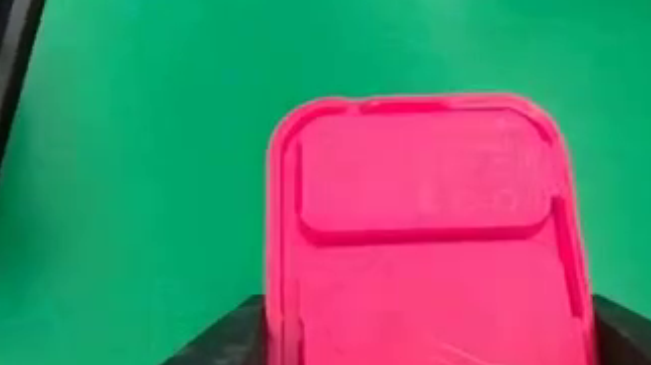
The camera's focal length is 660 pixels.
(1) Identify the one closer to the camera: the spot at (285, 111) or the spot at (49, 363).
Solution: The spot at (49, 363)
(2) Can you tell how far the spot at (105, 5) is from the camera (cm)?
Solution: 25.6 cm
(3) Looking at this photo, is the spot at (565, 323) or the spot at (484, 37) farther from where the picture was taken?
Solution: The spot at (484, 37)
